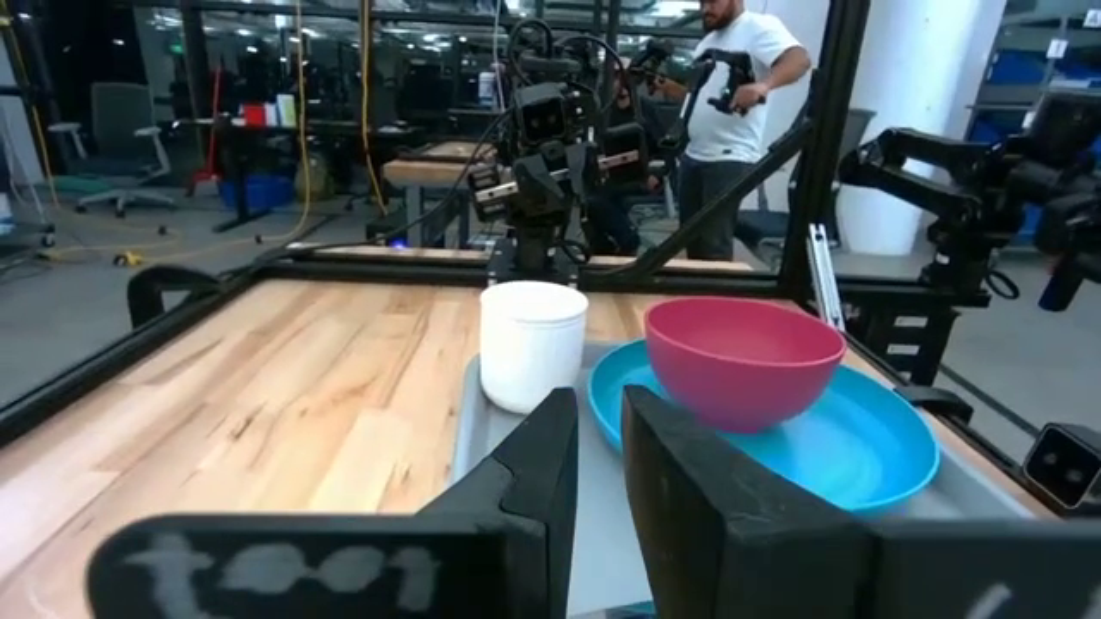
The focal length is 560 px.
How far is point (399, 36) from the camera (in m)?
3.808
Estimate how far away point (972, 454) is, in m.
0.434
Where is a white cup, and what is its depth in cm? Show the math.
Position in the image: (534, 310)
Endpoints: (480, 347), (582, 347)
Span in the image = 582 − 480 = 102 px
Real span ≈ 8.1 cm
Distance = focal length × real span / span in the image = 560 × 8.1 / 102 = 44.5 cm
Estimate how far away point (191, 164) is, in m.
4.314
